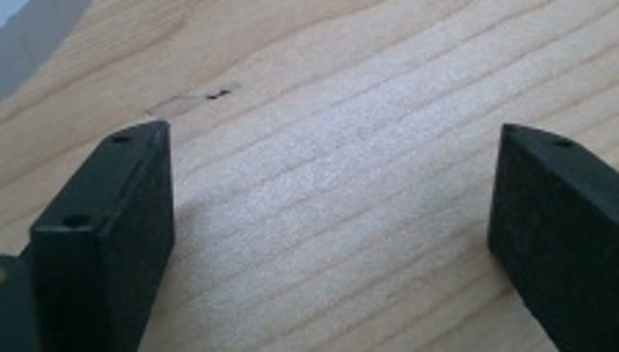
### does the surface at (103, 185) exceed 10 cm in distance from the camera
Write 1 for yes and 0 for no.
0

